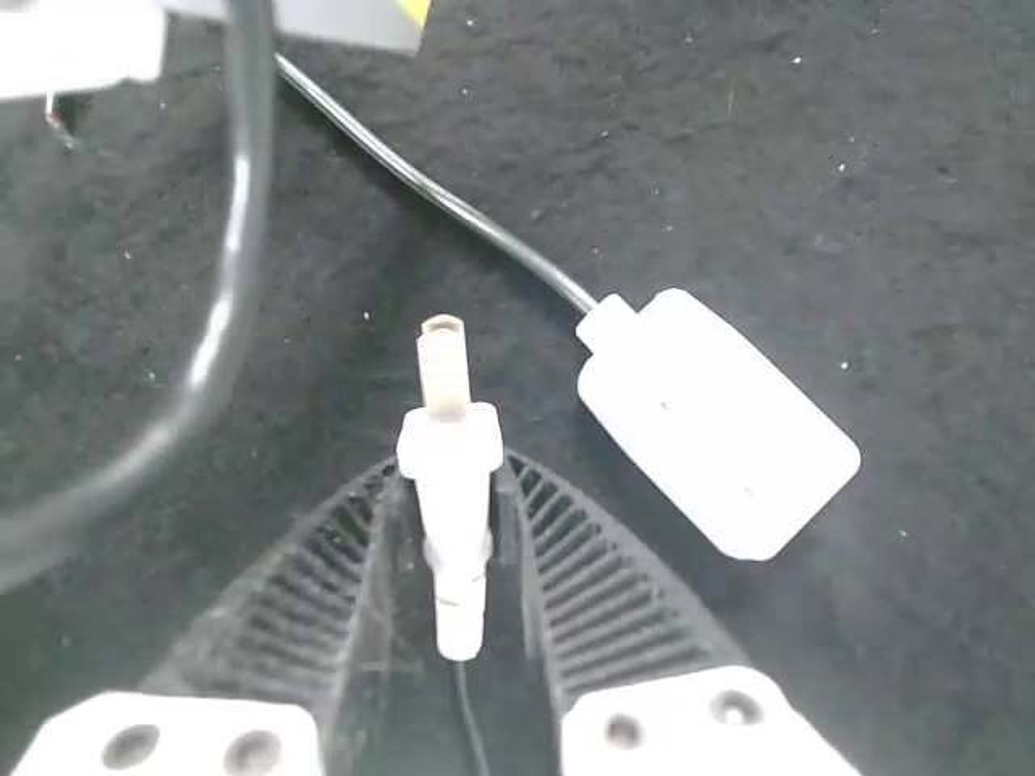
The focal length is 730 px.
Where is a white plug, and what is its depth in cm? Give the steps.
Position in the image: (696, 404)
Edge pixels: (597, 307), (810, 519)
Size in pixels = √((810 − 597)² + (519 − 307)²) = 301 px
True size ≈ 5.6 cm
Depth = focal length × true size ÷ size in pixels = 730 × 5.6 ÷ 301 = 13.6 cm
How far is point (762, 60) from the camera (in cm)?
17.1
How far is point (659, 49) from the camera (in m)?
0.170
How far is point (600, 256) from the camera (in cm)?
16.2
